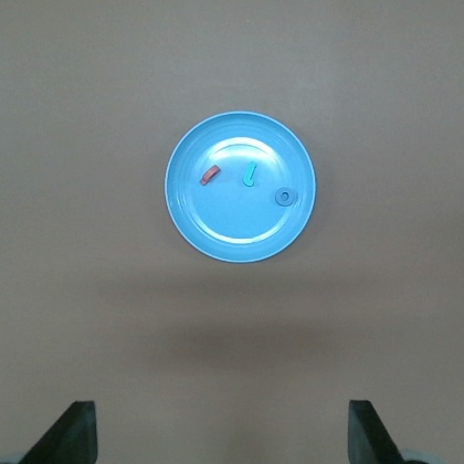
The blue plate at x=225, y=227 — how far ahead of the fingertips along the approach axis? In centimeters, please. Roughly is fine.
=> 43 cm from the fingertips.
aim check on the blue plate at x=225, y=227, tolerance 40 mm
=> no
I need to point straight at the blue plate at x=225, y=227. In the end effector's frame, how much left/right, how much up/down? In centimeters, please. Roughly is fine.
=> You'd move 2 cm to the left and 5 cm up.
